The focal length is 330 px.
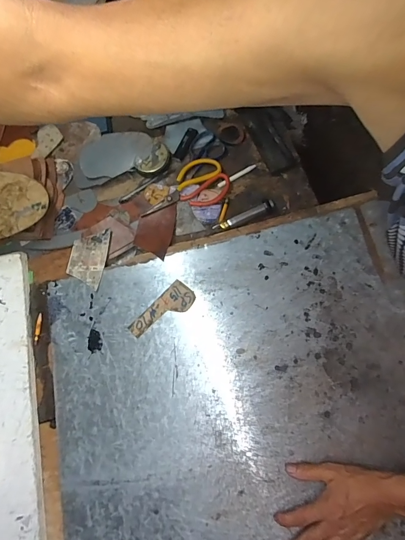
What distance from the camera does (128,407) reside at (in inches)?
21.55

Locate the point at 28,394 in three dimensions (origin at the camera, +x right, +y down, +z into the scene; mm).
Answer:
(-292, 209, 557)

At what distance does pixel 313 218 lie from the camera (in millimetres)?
591

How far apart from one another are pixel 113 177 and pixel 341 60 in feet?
1.89

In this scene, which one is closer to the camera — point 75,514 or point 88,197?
point 75,514

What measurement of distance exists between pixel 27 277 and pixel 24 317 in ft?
0.24

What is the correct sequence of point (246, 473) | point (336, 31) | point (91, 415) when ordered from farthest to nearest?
point (91, 415) → point (246, 473) → point (336, 31)

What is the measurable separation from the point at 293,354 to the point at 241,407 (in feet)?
0.39

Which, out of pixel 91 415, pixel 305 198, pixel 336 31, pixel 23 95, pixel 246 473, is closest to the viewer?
pixel 336 31

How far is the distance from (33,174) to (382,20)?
2.223ft

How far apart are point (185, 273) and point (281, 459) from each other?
0.33 metres

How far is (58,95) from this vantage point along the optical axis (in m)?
0.25

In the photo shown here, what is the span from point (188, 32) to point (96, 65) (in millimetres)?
65

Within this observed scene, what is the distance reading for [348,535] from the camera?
0.44 m

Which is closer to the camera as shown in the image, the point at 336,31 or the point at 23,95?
the point at 336,31

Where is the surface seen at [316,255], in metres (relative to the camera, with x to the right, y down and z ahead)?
(0.196, -0.025, 0.575)

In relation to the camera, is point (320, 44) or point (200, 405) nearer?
point (320, 44)

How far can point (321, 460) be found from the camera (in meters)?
0.49

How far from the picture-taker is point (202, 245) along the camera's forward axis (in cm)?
61.4

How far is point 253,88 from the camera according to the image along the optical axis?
0.22 metres

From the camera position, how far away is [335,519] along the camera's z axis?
1.440ft

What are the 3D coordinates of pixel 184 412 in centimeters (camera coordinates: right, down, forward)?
(-2.9, 22.9, 53.5)

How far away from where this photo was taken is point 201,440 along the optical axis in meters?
0.52
